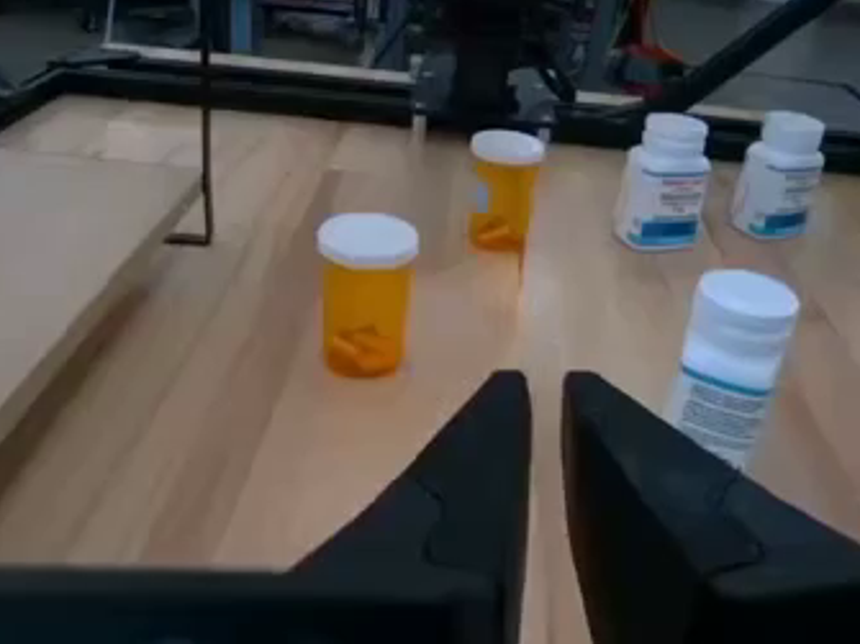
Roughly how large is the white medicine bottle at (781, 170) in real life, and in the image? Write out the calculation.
Real span ≈ 8.8 cm
Edge pixels: (763, 236), (797, 113)
Span in pixels = √((797 - 763)² + (236 - 113)²) = 128 px
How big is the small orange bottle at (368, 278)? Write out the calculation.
Real span ≈ 7.5 cm
Edge pixels: (368, 214), (368, 375)
Span in pixels = 375 - 214 = 161 px
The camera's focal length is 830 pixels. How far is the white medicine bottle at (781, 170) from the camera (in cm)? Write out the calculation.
Depth = focal length × real span / span in pixels = 830 × 8.8 / 128 = 57.1 cm
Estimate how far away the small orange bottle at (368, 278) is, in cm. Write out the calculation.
Depth = focal length × real span / span in pixels = 830 × 7.5 / 161 = 38.7 cm
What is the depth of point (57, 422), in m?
0.339
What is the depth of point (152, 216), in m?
0.417
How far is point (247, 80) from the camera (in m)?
0.754
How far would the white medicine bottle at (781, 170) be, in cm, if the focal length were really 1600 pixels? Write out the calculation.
Depth = focal length × real span / span in pixels = 1600 × 8.8 / 128 = 110.0 cm
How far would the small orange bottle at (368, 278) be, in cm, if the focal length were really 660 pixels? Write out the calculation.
Depth = focal length × real span / span in pixels = 660 × 7.5 / 161 = 30.7 cm
